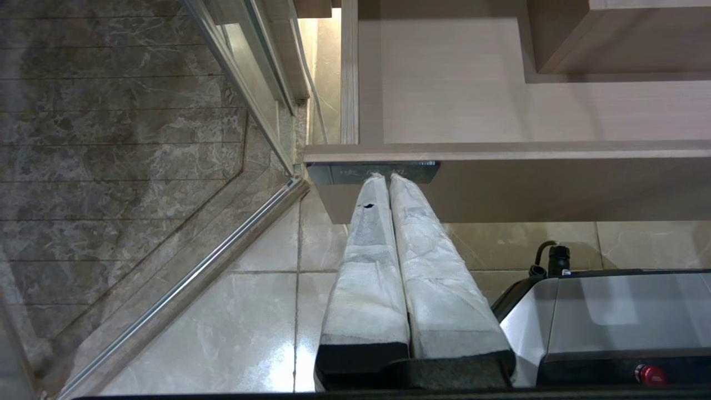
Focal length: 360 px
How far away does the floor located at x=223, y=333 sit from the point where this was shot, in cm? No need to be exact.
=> 67 centimeters
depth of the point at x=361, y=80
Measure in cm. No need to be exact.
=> 50 centimeters
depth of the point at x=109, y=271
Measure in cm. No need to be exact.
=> 68 centimeters
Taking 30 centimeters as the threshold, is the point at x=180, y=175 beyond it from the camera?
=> yes
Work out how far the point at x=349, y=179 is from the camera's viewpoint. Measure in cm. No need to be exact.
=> 28 centimeters
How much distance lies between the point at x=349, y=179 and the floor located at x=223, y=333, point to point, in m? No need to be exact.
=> 0.52 meters
